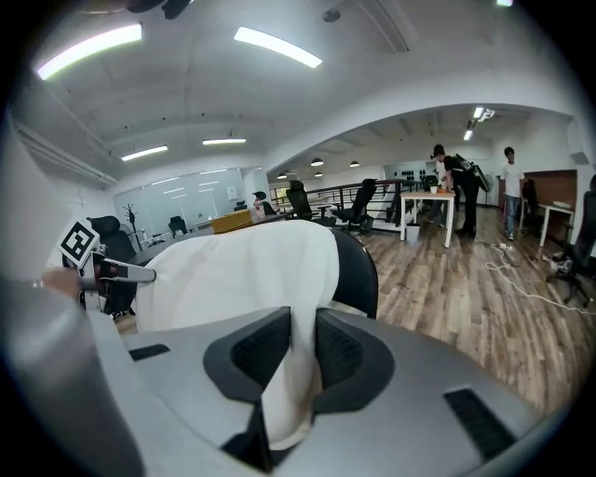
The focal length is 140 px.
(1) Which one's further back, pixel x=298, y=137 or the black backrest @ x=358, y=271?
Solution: pixel x=298, y=137
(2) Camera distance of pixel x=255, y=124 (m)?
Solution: ~3.51 m
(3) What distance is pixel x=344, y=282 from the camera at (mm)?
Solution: ~314 mm
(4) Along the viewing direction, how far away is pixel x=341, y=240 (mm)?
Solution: ~333 mm
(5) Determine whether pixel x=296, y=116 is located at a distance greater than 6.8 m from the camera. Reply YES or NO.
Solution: NO
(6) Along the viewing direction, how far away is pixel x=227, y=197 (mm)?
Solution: ~4394 mm
